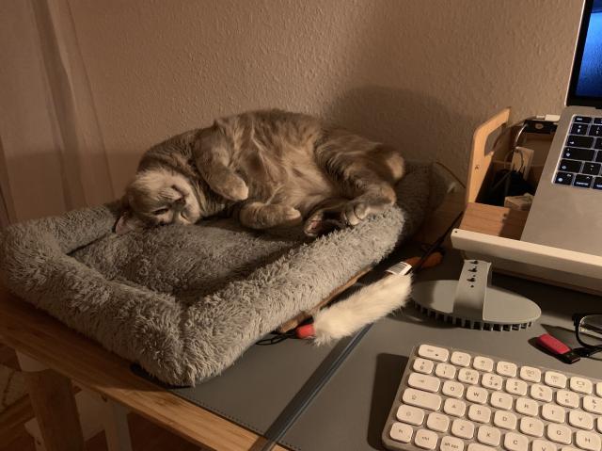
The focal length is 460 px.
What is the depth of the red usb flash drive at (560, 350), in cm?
61.9
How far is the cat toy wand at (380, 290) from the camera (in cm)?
68.5
